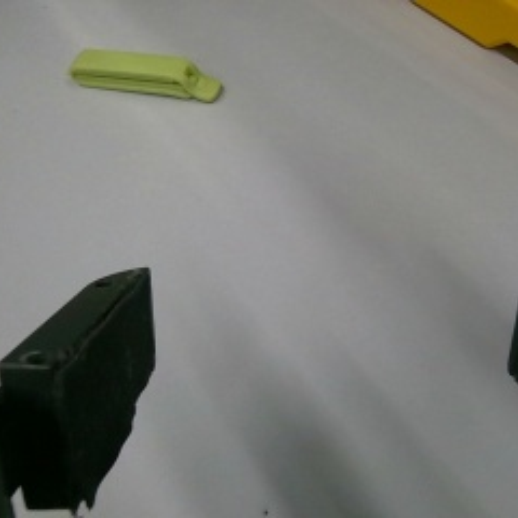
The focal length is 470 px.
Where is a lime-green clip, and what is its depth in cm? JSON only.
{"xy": [154, 74], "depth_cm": 19.4}
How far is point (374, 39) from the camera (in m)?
0.22
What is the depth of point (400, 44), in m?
0.22
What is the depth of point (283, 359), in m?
0.14
